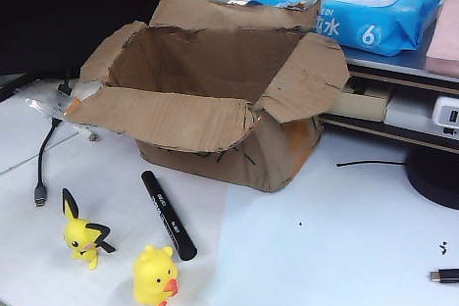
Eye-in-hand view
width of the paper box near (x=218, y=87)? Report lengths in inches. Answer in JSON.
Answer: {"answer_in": 8}
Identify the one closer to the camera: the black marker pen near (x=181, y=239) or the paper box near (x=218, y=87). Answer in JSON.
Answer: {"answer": "black marker pen"}
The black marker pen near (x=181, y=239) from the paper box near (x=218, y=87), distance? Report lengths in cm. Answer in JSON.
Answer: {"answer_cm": 20}
